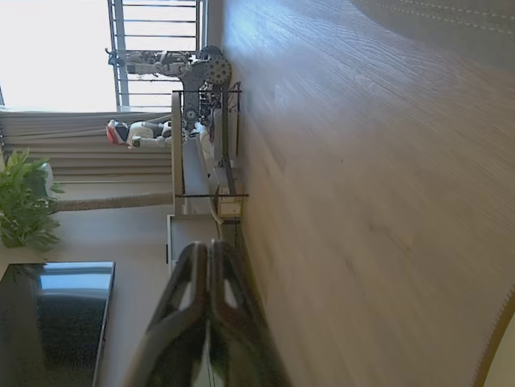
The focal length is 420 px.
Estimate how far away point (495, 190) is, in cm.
59.6
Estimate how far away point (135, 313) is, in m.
2.554
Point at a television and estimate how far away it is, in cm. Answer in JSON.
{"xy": [34, 345], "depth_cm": 241.1}
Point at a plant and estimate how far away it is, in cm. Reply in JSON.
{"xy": [10, 208], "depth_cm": 336.6}
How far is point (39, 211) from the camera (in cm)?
333.3
